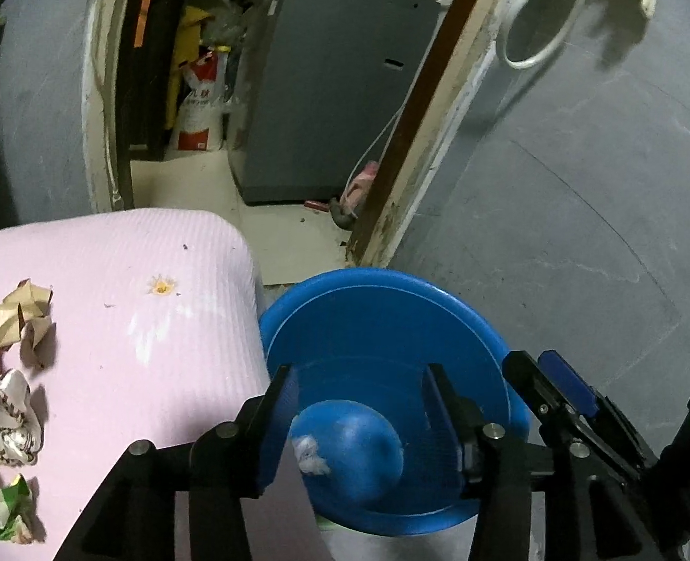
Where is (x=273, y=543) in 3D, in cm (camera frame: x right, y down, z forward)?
(-2.7, 9.4, 7.8)

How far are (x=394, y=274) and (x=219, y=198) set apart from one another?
0.915 m

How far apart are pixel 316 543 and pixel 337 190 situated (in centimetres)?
111.5

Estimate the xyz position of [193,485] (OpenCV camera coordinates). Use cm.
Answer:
(-3.5, 4.5, 5.1)

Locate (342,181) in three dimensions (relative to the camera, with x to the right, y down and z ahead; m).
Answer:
(-0.011, -0.361, 1.084)

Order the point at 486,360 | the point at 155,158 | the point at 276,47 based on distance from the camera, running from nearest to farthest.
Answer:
the point at 486,360
the point at 276,47
the point at 155,158

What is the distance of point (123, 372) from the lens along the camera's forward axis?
0.104 metres

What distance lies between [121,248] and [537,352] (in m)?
0.699

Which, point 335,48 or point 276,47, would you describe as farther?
point 335,48

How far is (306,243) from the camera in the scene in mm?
994

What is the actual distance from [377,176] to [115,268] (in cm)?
77.8

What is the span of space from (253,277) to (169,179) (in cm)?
113.6

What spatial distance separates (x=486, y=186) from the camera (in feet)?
2.146

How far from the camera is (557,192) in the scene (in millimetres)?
486

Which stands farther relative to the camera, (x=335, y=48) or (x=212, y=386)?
(x=335, y=48)

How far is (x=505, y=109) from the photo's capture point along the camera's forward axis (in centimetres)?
56.4

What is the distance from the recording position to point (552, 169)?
1.601 ft

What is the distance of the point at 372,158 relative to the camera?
103.6cm

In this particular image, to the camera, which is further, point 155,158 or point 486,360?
point 155,158

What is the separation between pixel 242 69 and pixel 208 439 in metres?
1.285

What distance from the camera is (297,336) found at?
0.317 meters

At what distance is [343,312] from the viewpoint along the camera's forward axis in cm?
34.6

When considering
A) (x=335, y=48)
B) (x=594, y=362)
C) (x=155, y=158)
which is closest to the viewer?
(x=594, y=362)
